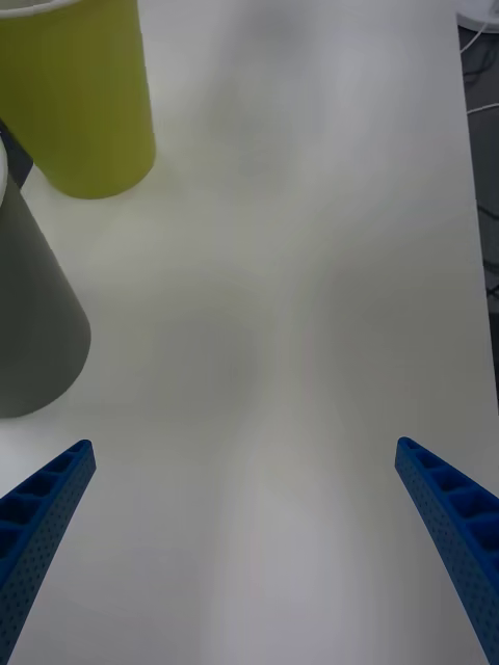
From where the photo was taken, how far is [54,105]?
0.399m

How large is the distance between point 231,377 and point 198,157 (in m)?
0.327

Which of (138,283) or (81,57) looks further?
(138,283)

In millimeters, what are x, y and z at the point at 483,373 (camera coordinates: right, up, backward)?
(257, -43, -443)

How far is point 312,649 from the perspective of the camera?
13.38 inches

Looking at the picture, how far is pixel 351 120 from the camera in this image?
0.606 meters

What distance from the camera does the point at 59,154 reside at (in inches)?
18.08

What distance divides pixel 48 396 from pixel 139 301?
141 millimetres

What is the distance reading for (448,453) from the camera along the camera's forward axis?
0.407 metres

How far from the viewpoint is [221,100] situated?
0.621 meters

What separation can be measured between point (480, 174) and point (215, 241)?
4.883ft

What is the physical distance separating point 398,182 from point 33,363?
49.9 cm

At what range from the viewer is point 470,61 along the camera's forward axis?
72.38 inches

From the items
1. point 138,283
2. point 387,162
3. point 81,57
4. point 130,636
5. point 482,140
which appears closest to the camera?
point 130,636

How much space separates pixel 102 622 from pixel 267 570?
14.7 centimetres

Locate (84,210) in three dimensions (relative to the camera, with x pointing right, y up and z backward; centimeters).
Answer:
(-21.2, 16.1, -52.9)

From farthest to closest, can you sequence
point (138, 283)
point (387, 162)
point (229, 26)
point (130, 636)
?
1. point (229, 26)
2. point (387, 162)
3. point (138, 283)
4. point (130, 636)

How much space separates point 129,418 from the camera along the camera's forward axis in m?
0.417

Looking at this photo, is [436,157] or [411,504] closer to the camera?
[411,504]

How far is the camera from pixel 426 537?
37.6cm

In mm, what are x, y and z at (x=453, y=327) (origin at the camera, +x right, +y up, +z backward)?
(236, 7, -466)

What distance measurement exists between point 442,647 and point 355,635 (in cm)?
7.3

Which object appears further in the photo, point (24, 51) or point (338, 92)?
point (338, 92)
